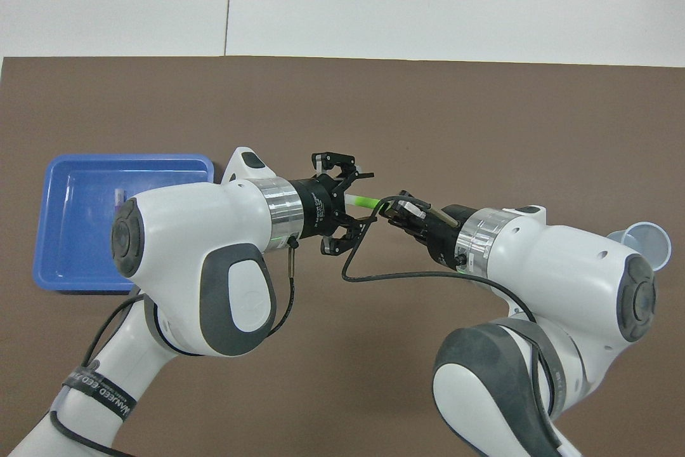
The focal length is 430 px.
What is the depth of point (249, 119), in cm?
90.7
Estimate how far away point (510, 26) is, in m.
0.946
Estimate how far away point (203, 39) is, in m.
0.936
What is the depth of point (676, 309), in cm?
86.0
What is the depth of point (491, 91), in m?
0.928
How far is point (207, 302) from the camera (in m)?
0.406
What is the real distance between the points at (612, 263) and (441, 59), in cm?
71.1
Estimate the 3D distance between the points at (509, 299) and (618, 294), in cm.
11.8
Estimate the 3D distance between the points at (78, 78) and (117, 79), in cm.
8.3
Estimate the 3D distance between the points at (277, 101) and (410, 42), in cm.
31.3
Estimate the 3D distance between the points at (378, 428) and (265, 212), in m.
0.542
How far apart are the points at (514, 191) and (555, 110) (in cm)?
20.2
